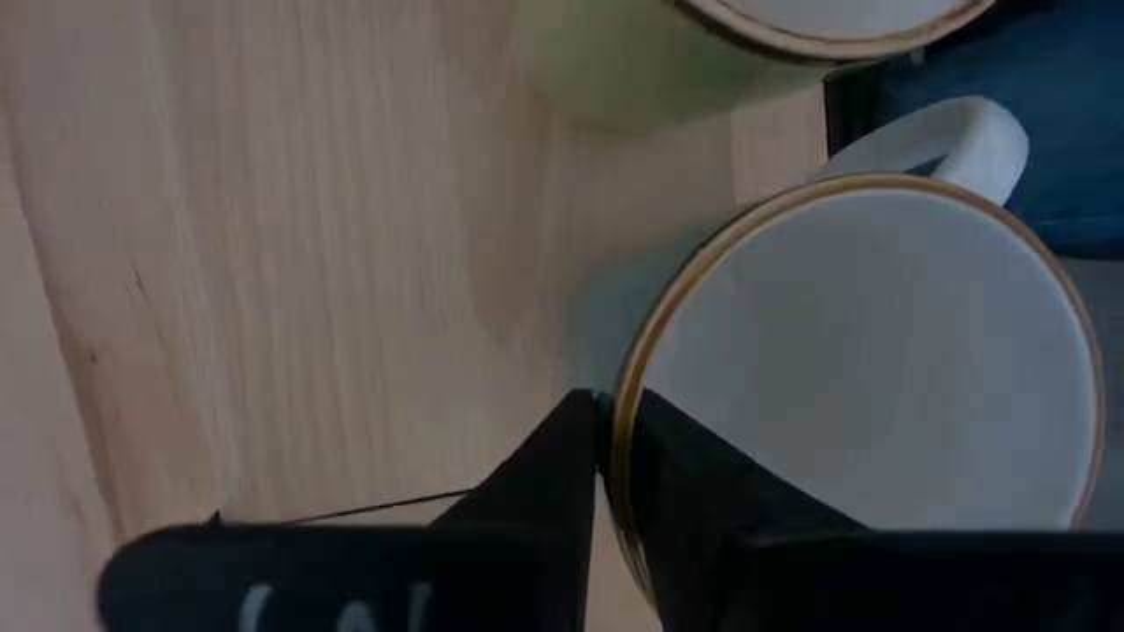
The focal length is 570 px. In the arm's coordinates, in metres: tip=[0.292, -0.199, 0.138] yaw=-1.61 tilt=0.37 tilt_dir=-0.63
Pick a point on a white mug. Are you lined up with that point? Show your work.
White mug: pixel (861, 332)
Going straight down, the gripper lands at: (530, 358)
Error right in the image ≈ 0.056 m
Error up in the image ≈ 0.016 m
Image right, in the arm's axes = (cos(yaw), sin(yaw)) = (cos(-1.61), sin(-1.61)) = (-0.039, -0.999)
Image up, in the arm's axes = (-sin(yaw), cos(yaw)) = (0.999, -0.039)
Move = error right × image right + error up × image up = 0.056 × (-0.039, -0.999) + 0.016 × (0.999, -0.039) = (0.014, -0.057) m
Goal = tip + move = (0.292, -0.199) + (0.014, -0.057) = (0.306, -0.256) m
Distance to move = √(0.014² + (-0.057)²) = 0.059 m
Lined up (within 0.02 m)? 0.059 ≥ 0.02, so no
